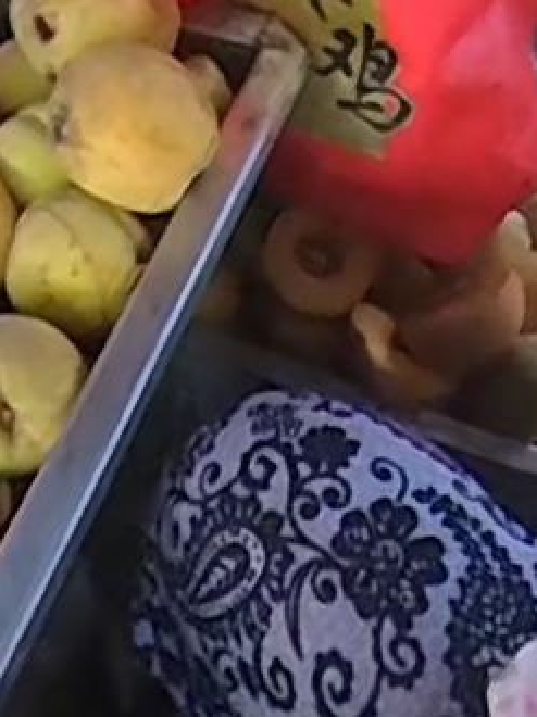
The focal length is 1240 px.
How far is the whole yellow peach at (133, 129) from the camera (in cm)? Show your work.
Edge pixels: (137, 44), (137, 214)
True span ≈ 7.4 cm
Span in the image = 214 - 44 = 170 px
Depth = focal length × true span / span in the image = 1240 × 7.4 / 170 = 54.0 cm
